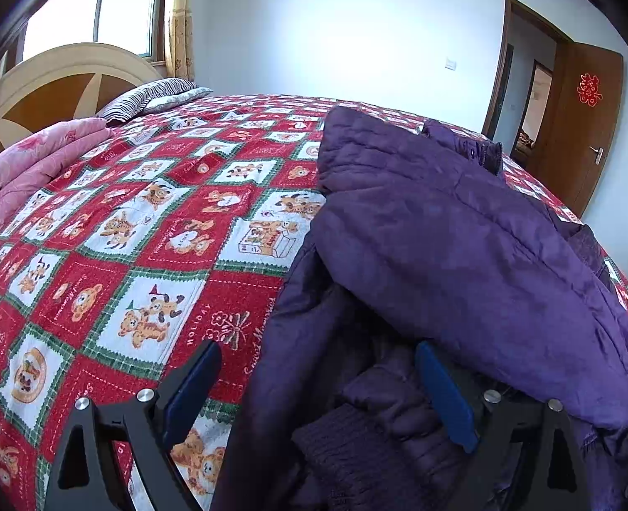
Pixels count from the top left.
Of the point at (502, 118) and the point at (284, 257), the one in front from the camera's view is the point at (284, 257).
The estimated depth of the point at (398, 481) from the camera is 7.0 centimeters.
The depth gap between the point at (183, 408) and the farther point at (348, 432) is 2.5 centimeters.
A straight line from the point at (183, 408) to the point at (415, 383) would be 9.7 centimeters long.
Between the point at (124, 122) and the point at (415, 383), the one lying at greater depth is the point at (124, 122).
